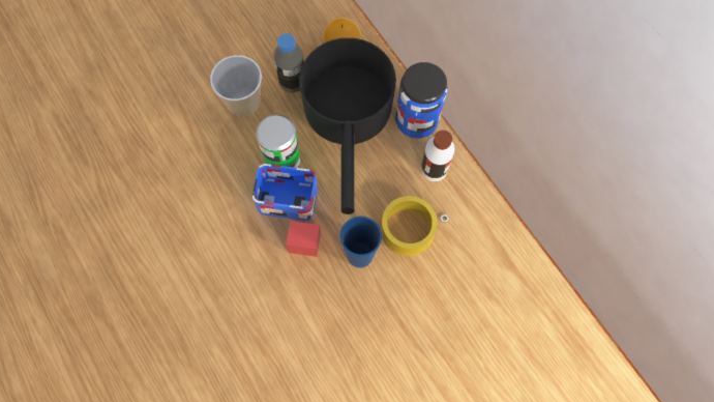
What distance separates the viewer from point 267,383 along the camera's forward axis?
3.690 ft

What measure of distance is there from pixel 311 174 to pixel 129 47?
1.539ft

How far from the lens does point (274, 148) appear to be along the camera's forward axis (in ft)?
3.720

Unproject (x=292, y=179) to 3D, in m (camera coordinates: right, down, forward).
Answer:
(-0.116, -0.038, 1.231)

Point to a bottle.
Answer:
[438, 156]

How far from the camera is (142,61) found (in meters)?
1.324

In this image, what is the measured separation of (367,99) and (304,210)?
266 millimetres

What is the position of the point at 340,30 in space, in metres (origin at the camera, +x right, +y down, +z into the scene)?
(-0.030, -0.315, 1.274)

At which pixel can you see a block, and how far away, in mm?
[303,238], 1156 mm

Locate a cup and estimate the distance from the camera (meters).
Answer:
(238, 84), 1.295 meters

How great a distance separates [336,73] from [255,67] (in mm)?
166

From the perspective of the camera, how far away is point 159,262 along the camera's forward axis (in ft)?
3.907

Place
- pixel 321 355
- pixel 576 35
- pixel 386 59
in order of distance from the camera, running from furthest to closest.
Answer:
pixel 576 35 > pixel 386 59 > pixel 321 355

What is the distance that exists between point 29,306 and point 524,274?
0.846 m

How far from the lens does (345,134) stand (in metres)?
1.169

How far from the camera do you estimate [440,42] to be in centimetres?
191.3

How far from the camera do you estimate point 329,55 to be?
4.166 ft

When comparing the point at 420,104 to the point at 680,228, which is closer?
the point at 420,104

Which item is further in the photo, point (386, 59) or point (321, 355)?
point (386, 59)

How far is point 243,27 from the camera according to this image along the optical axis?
53.23 inches
